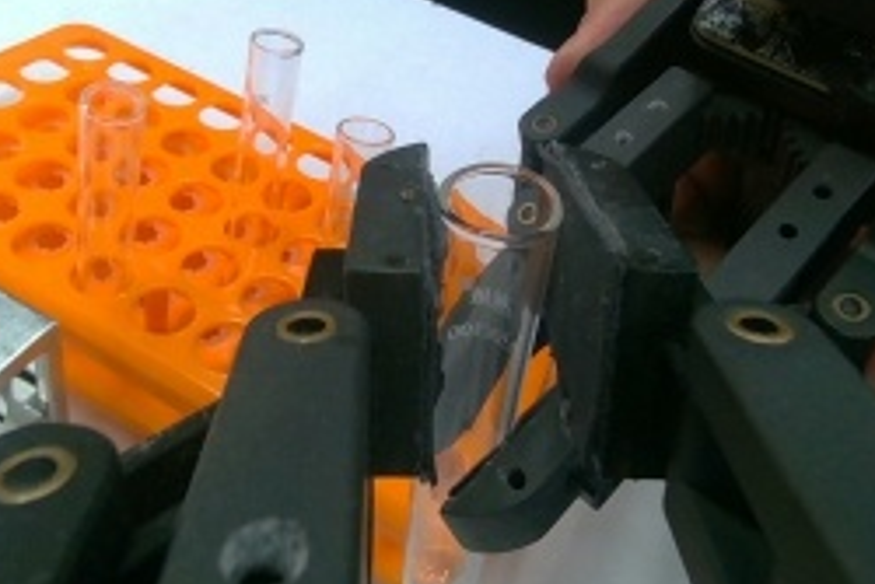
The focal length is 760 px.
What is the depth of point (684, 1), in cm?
15.0
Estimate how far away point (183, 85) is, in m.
0.306
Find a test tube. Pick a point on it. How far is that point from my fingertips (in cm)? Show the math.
Where the fingertips would meet: pixel (477, 243), depth ≈ 11.2 cm
Test tube: pixel (113, 103), depth ≈ 18.4 cm
Forward = object depth - fingertip depth = 18.4 - 11.2 = 7.2 cm
Right of the fingertips ≈ -8.1 cm
Down from the fingertips ≈ -3.0 cm
Distance = sqrt(forward^2 + right^2 + down^2) = sqrt(7.2^2 + (-8.1)^2 + (-3.0)^2) = 11.2 cm
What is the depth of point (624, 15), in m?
0.159
